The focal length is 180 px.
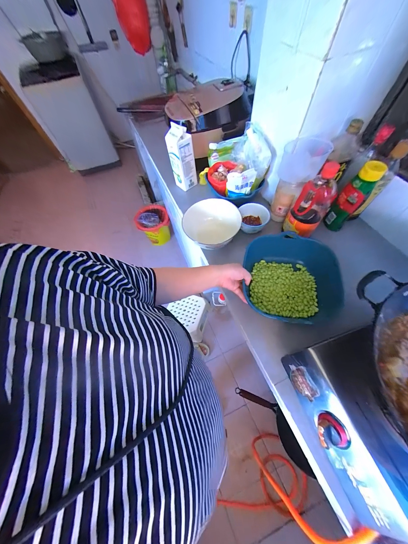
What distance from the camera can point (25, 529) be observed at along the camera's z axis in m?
0.101

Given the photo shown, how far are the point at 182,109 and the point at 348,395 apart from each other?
3.297 feet

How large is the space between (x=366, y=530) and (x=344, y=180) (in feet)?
2.804

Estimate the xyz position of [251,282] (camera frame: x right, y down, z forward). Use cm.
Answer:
(14.8, 3.4, 56.2)

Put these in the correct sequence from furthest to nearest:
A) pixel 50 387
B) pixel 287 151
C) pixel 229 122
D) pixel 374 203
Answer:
pixel 229 122
pixel 374 203
pixel 287 151
pixel 50 387

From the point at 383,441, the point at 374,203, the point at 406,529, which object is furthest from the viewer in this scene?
the point at 374,203

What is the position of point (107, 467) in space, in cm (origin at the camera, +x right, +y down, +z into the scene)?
(-7.4, 14.8, 13.8)

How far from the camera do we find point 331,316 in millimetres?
478

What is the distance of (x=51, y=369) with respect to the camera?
0.490 ft

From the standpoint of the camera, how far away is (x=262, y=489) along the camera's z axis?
852mm

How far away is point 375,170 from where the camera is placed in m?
0.480

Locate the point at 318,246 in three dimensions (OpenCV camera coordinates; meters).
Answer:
(0.320, -0.072, 0.509)

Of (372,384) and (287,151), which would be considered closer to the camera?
(372,384)

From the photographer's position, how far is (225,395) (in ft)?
3.463

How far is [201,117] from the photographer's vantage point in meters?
0.659

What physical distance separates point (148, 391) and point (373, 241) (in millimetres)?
855

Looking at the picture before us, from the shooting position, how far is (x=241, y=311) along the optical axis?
0.575m

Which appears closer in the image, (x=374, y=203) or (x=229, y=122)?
(x=374, y=203)

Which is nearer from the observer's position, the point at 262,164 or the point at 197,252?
the point at 262,164

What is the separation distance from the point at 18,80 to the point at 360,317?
259.9 centimetres

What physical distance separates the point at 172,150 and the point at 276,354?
2.488 ft

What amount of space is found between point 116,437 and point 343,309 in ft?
1.761

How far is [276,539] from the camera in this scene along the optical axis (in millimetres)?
745
